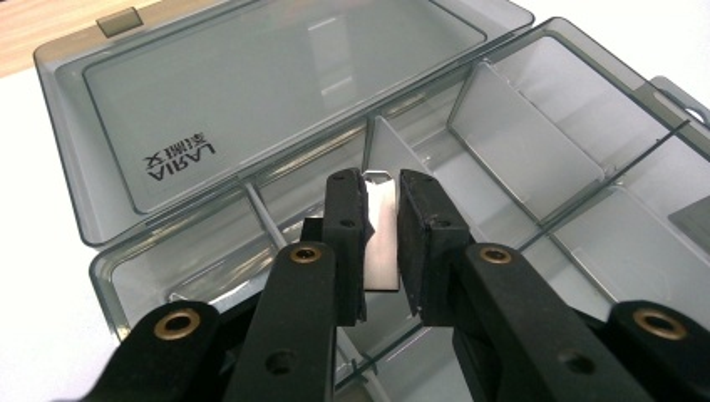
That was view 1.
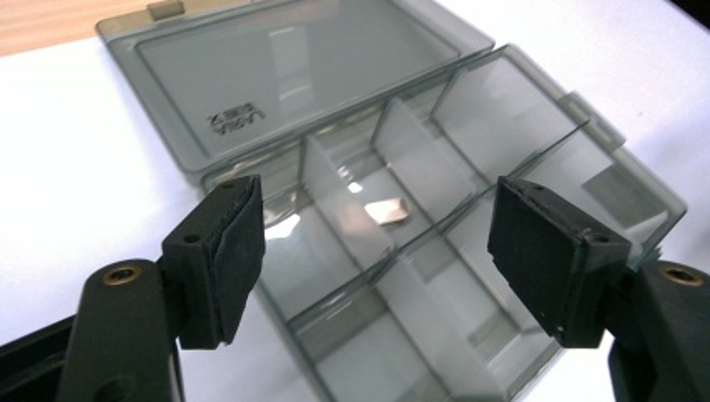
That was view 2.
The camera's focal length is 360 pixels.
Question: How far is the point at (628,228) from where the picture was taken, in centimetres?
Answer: 19.9 cm

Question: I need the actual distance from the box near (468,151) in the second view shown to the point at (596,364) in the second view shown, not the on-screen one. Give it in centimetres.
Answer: 12.8 cm

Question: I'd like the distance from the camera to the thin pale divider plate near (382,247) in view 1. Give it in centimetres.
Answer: 9.8 cm

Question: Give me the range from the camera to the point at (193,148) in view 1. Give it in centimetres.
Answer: 14.7 cm

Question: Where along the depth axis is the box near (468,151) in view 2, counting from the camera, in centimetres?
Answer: 21.7 cm

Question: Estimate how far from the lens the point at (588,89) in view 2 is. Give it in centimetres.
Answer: 28.0 cm

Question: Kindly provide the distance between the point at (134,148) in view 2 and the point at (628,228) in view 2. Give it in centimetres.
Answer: 26.8 cm

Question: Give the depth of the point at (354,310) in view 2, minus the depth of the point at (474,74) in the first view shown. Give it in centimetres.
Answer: 2.5 cm

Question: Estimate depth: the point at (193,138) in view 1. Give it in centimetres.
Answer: 15.1 cm

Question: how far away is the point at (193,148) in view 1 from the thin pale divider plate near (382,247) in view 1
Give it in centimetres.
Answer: 9.4 cm

